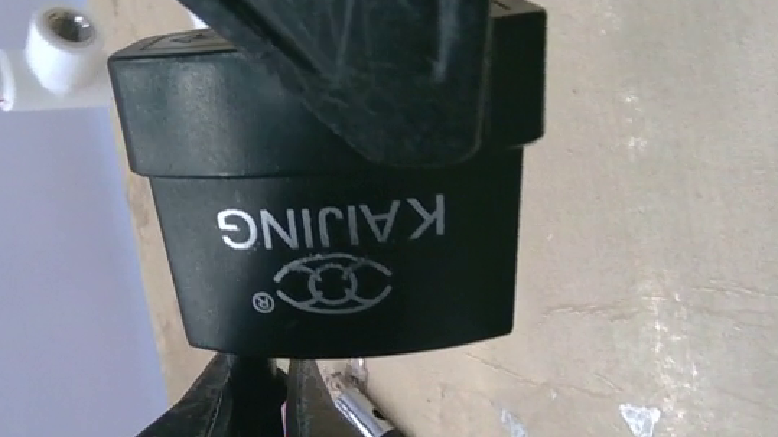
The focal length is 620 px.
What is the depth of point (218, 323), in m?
0.10
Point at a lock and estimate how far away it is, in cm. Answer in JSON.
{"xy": [342, 254], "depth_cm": 9.1}
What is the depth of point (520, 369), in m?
0.32
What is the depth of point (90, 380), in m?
0.68
